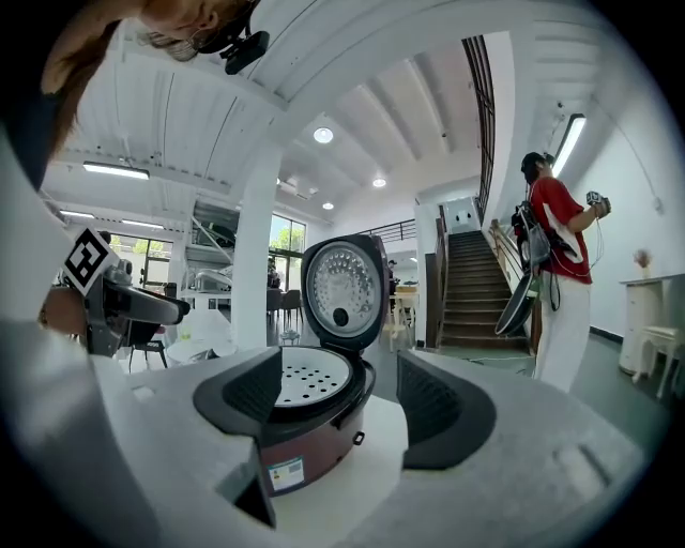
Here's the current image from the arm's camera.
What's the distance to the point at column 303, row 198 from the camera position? Close to 6.949 metres.
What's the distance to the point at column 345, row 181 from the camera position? Close to 6.112 metres.
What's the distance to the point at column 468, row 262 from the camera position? Close to 3.216 metres.
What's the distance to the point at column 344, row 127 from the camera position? Close to 3.774 metres.
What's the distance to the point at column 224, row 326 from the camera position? Close to 1.585 metres.
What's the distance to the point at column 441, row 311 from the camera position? Close to 2.211 metres.
